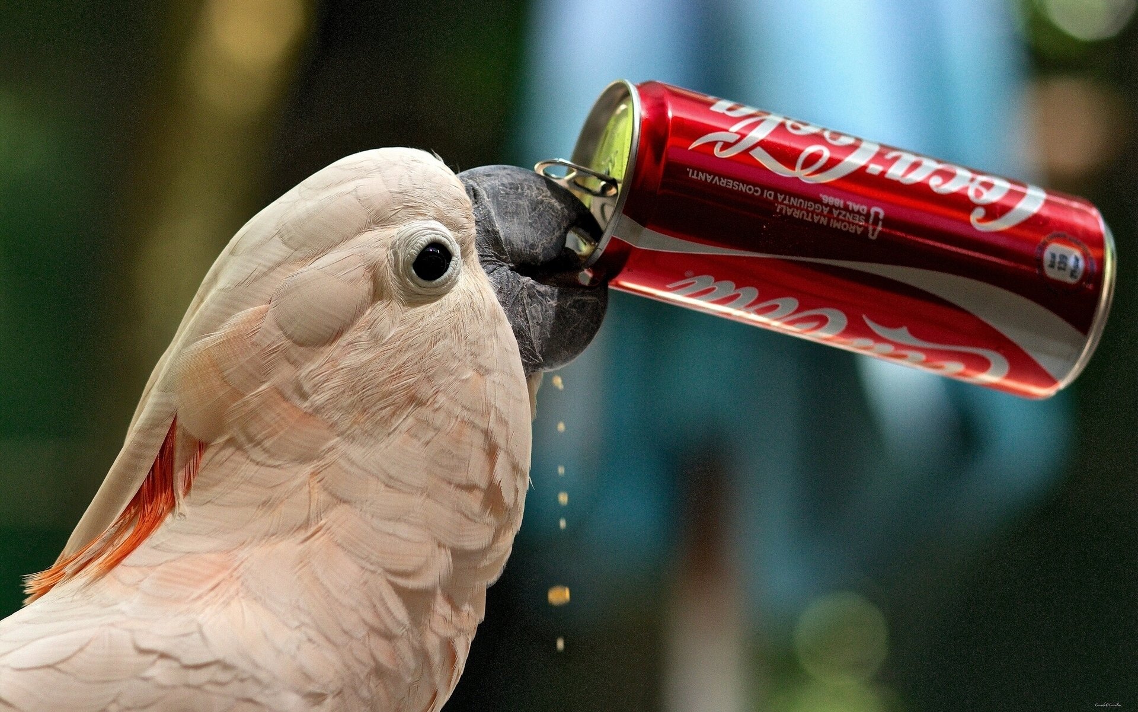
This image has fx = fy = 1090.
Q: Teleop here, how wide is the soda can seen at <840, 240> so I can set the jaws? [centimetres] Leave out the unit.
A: 5.8
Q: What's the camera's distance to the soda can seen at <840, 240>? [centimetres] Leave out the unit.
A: 30.7
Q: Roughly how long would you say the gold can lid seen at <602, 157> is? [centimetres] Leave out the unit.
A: 5.3
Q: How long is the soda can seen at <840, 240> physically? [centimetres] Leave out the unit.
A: 16.7
